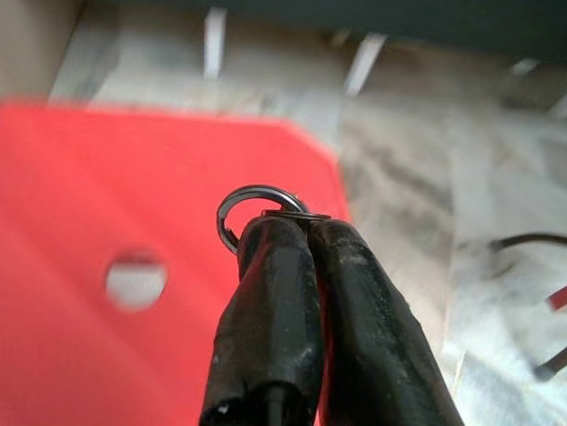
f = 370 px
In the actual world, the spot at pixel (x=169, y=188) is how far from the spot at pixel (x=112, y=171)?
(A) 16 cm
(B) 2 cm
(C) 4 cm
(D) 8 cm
C
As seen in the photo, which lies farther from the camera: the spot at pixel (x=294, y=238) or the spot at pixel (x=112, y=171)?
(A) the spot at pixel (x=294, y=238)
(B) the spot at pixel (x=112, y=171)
B
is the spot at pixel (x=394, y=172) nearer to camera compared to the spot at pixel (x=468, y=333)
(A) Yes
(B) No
B
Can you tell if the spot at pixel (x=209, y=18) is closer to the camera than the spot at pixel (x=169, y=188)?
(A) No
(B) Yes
A
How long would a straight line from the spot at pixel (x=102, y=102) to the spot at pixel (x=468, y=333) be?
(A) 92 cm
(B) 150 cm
A
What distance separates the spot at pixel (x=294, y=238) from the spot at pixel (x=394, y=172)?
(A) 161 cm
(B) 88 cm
B
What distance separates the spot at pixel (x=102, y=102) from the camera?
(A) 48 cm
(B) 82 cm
B
